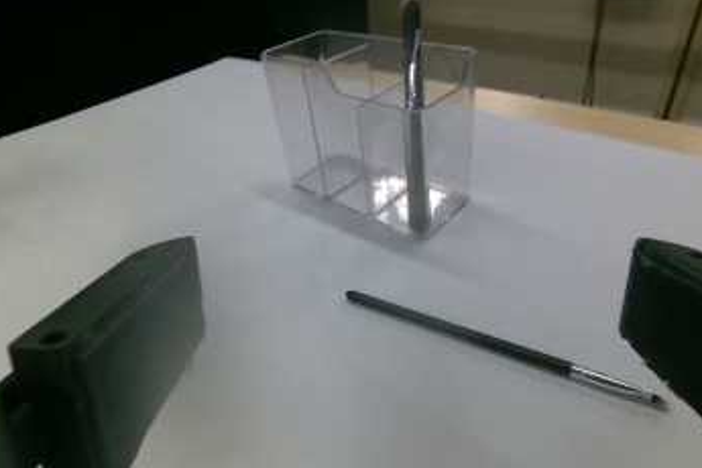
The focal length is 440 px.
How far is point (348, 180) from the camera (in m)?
0.29
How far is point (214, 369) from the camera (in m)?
0.21
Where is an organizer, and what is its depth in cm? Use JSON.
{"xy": [344, 131], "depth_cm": 26.5}
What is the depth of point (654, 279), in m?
0.07
